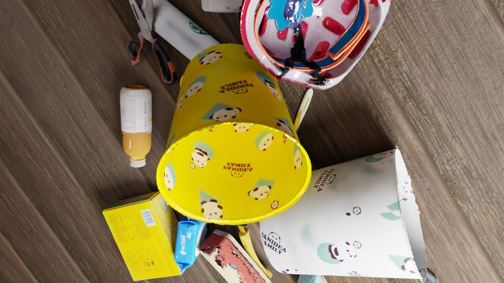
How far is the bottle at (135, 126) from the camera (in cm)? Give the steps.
Edge pixels: (135, 84), (136, 167)
Actual span ≈ 19.1 cm
Apparent span = √((136 - 135)² + (167 - 84)²) = 83 px
Focal length ≈ 360 px
Depth = focal length · actual span / apparent span = 360 · 19.1 / 83 = 82.8 cm
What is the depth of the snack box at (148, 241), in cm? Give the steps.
Edge pixels: (131, 197), (166, 276)
Actual span ≈ 22.1 cm
Apparent span = √((166 - 131)² + (276 - 197)²) = 86 px
Depth = focal length · actual span / apparent span = 360 · 22.1 / 86 = 92.5 cm
